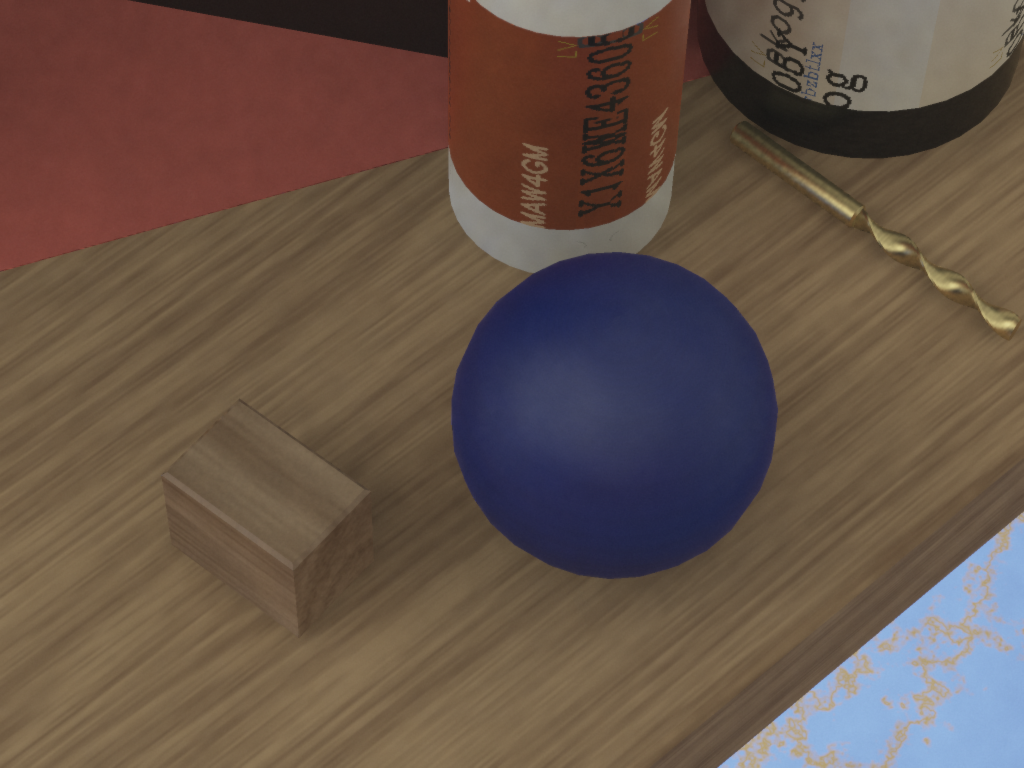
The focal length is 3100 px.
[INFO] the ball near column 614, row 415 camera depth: 511 millimetres.
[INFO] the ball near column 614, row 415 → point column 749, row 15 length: 112 millimetres.
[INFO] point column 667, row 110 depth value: 564 millimetres.
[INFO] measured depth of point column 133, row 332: 582 millimetres.
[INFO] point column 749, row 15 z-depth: 589 millimetres.
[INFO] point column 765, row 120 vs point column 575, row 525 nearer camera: Point column 575, row 525.
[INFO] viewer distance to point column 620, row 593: 553 millimetres.
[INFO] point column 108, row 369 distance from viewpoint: 577 millimetres.
